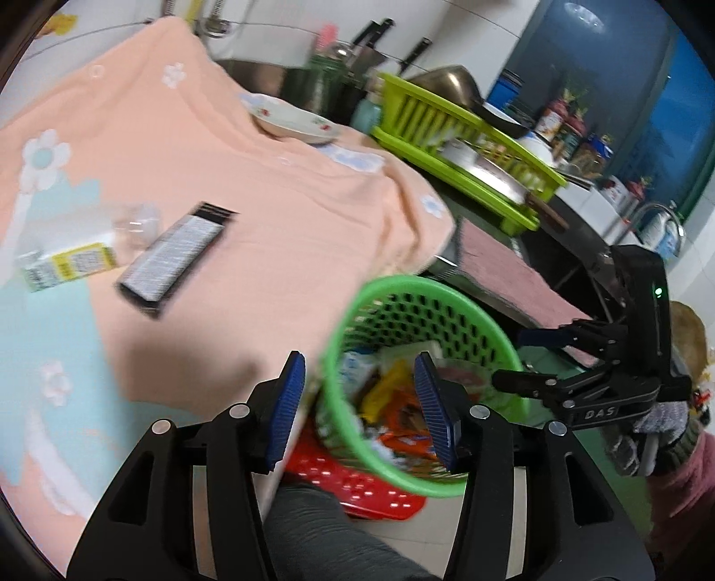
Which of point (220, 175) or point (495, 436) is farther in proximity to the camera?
point (220, 175)

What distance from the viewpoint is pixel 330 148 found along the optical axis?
465 millimetres

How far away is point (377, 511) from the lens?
362 mm

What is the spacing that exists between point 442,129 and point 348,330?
1.283 feet

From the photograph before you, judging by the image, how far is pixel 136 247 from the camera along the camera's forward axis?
19.2cm

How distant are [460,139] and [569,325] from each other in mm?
380

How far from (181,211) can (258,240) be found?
0.098 metres

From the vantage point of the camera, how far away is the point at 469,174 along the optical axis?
466 mm

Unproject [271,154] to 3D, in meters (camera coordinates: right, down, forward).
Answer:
(-0.132, -0.200, 0.363)

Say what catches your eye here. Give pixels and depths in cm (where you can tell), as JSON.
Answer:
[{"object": "yellow packet", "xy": [72, 265]}, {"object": "peach cloth", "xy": [277, 188], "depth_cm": 31.4}, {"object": "dark box", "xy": [172, 254], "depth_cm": 18.3}]

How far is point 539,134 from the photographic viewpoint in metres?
0.617

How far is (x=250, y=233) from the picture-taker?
25.3cm

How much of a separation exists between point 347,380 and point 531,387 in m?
0.268

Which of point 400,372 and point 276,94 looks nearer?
point 400,372

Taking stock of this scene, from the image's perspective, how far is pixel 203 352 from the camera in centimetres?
16.7

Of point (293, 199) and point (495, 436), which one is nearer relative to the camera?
point (495, 436)

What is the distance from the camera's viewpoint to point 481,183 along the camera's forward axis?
1.543 ft

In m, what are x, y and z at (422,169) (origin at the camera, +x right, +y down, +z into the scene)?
(0.135, -0.257, 0.548)
